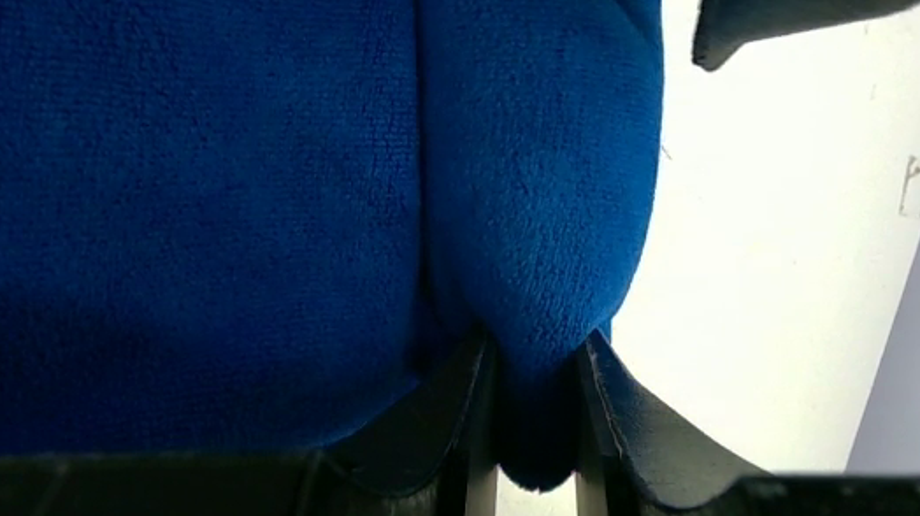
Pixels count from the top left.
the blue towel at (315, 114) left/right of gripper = left
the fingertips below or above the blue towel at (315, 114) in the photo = below
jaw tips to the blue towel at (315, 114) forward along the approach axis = 2.0 centimeters
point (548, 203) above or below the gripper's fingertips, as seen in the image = above
